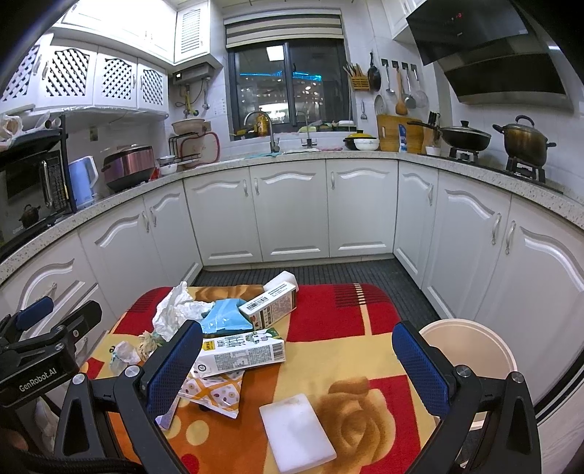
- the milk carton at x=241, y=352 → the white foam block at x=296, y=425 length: 11.5 cm
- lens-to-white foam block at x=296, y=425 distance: 18.7 cm
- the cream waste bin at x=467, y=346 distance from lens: 38.4 cm
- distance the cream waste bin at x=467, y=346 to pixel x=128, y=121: 195.2 cm
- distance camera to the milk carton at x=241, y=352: 26.2 cm
